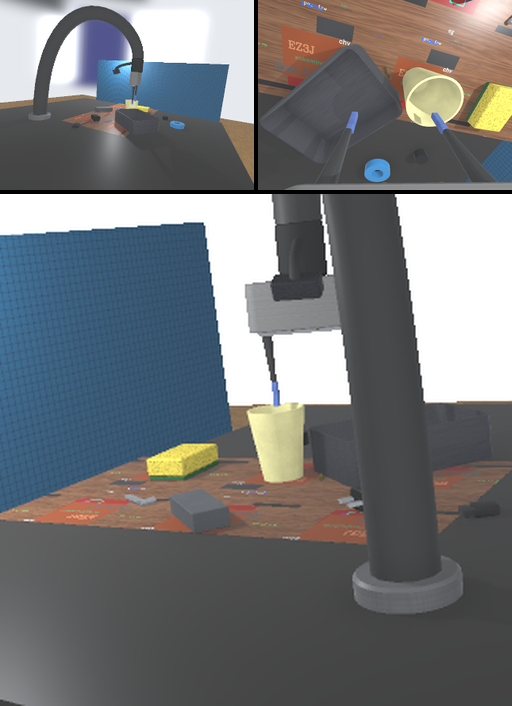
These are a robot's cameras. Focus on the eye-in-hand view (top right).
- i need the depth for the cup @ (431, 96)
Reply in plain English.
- It's roughly 8.9 in from the lens.
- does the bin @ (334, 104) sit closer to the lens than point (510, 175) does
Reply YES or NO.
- YES
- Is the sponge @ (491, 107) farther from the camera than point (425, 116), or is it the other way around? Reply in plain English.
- The sponge @ (491, 107) lies farther out.
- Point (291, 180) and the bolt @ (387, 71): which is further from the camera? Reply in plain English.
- The farther one is point (291, 180).
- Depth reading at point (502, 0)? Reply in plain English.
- 7.9 in or so.
